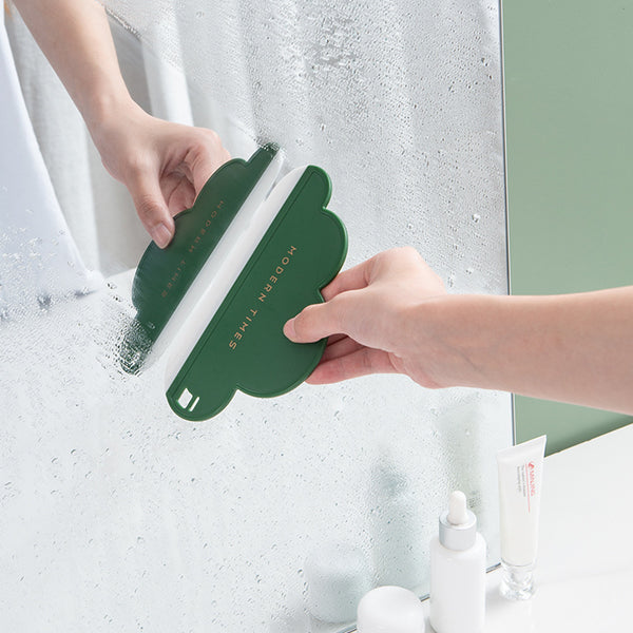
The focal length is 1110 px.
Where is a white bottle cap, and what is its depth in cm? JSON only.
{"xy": [390, 611], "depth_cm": 75.6}
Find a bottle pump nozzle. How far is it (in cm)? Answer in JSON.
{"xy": [458, 523], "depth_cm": 75.9}
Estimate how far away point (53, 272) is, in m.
0.624
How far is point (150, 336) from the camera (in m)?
0.659
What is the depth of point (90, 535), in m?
0.675
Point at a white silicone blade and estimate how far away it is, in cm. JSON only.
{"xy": [223, 272], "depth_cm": 67.2}
